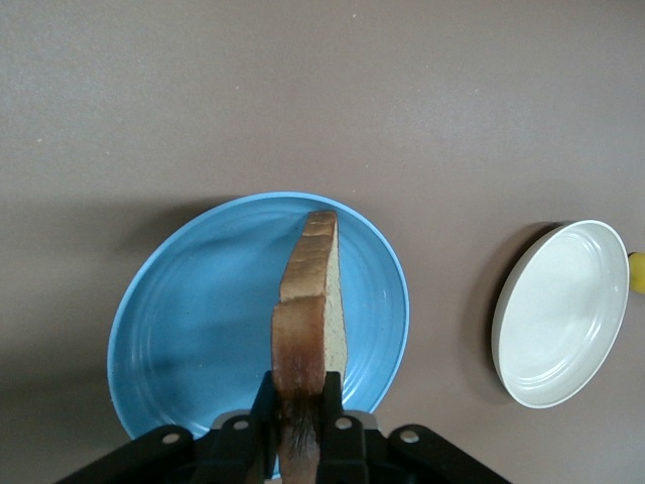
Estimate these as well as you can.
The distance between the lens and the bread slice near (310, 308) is 0.13 m.
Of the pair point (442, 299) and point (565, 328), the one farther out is point (565, 328).
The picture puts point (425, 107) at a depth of 0.30 m.
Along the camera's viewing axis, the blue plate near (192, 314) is 0.24 m out.
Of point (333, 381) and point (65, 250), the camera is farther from point (65, 250).
